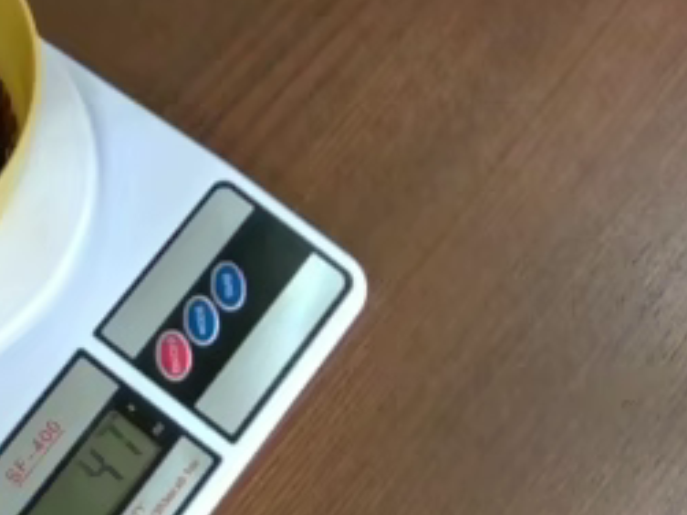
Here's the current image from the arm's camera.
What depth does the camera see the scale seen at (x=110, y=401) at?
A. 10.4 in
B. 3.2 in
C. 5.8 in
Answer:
A
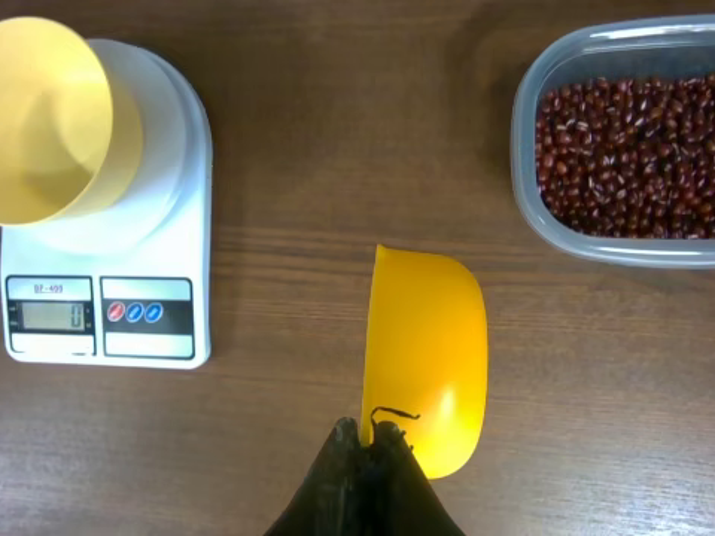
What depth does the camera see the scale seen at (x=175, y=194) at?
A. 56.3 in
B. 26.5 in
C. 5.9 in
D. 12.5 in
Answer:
D
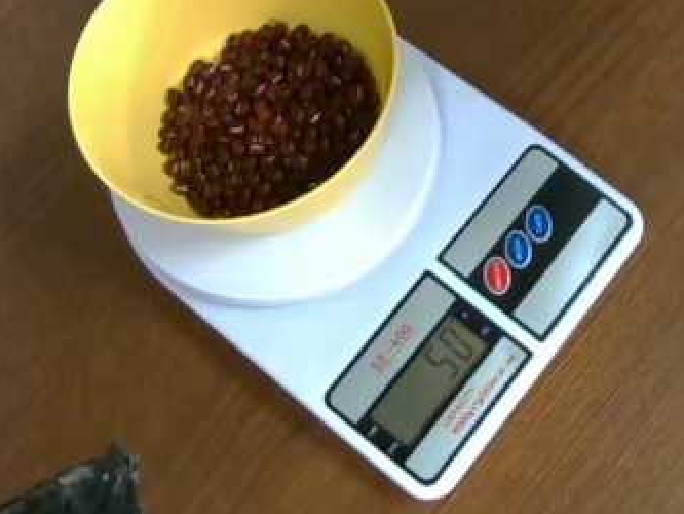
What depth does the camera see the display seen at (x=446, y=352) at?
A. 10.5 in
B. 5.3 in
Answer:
A
